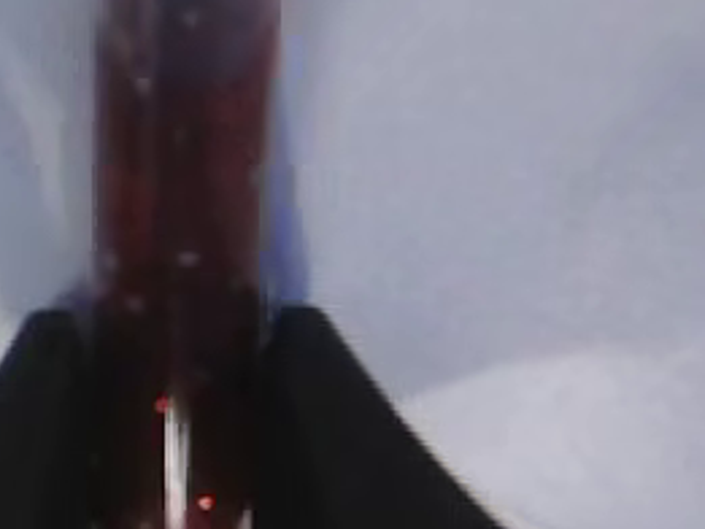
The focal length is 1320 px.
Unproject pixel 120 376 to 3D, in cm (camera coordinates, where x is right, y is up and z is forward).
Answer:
(-1.9, -0.9, 11.1)

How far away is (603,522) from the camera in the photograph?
14.0 centimetres

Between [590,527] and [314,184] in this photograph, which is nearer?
[314,184]

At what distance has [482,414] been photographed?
13.2 centimetres

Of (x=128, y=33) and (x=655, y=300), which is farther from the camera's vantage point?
(x=655, y=300)

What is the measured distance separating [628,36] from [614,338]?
30mm

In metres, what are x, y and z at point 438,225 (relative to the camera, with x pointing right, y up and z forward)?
(0.008, 0.004, 0.120)

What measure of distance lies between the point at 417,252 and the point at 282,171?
0.015 m

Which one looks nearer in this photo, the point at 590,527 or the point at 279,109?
the point at 279,109

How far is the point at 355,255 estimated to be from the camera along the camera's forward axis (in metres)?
0.121

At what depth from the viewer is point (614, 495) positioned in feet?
0.452

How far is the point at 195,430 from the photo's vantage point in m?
0.114

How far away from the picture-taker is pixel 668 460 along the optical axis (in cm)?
13.6

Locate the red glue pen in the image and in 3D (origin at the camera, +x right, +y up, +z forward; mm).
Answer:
(187, 14), at (-12, 18, 95)

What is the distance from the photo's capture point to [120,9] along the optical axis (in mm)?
96

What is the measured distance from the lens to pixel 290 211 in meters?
0.118
